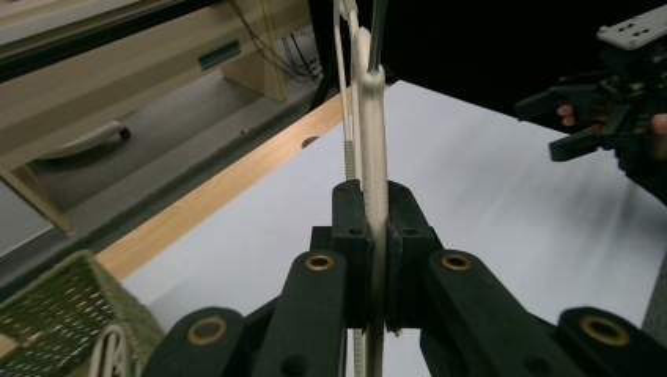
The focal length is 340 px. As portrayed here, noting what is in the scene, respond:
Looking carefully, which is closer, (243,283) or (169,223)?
(243,283)

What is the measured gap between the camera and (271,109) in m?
1.844

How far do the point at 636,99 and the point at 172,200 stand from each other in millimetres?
1481

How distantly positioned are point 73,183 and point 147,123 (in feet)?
1.581

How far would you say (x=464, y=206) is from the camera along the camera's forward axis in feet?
1.558

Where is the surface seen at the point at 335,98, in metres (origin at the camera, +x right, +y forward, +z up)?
(0.004, 0.740, 0.196)

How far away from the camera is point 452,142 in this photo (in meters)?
0.572

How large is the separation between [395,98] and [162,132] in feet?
4.953

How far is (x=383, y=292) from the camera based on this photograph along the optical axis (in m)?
0.088

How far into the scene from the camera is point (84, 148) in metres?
1.631

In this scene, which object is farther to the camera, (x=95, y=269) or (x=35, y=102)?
(x=35, y=102)

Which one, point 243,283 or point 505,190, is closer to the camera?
point 243,283

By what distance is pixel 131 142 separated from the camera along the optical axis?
1764mm

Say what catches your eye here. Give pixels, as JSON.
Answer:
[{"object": "hanger", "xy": [370, 118]}]

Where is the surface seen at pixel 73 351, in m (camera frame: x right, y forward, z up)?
(-0.283, 0.368, -0.177)

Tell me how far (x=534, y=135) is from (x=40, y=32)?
1367mm

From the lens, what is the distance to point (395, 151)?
1.871 feet

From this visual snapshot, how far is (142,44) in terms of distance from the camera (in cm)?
127.2
